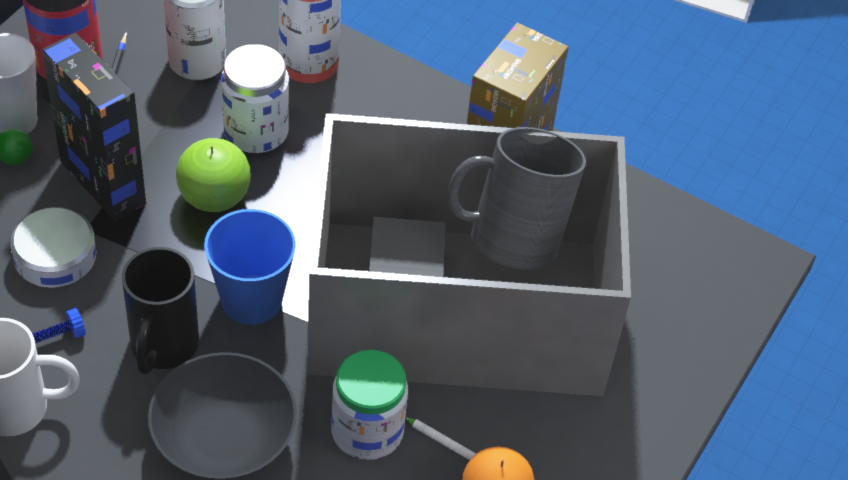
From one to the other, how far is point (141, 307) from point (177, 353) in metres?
0.08

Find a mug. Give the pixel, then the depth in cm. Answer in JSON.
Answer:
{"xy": [163, 322], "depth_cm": 158.2}

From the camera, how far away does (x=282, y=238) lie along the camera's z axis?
166.2cm

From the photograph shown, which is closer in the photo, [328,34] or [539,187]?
[539,187]

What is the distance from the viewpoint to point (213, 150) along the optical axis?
5.672ft

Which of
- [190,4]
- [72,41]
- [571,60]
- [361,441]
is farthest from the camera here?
[571,60]

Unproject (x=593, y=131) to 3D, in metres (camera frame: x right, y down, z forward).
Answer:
(0.315, -0.202, 3.053)

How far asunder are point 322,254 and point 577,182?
26.3cm

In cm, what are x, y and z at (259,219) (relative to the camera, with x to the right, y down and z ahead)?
(-16.7, -2.1, 166.3)

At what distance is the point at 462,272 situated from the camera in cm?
173.9

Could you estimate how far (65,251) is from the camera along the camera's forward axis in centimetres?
168.3

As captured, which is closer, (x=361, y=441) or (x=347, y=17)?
(x=361, y=441)

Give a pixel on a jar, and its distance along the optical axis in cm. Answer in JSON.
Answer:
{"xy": [255, 98], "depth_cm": 175.5}

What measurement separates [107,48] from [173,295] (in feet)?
1.30

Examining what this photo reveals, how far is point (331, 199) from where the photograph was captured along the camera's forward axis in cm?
173.6

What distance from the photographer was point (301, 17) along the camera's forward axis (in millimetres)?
1816

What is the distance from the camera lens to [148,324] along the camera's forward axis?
156.2 cm

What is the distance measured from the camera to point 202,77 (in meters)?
1.88

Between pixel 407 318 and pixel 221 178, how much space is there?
28.5 cm
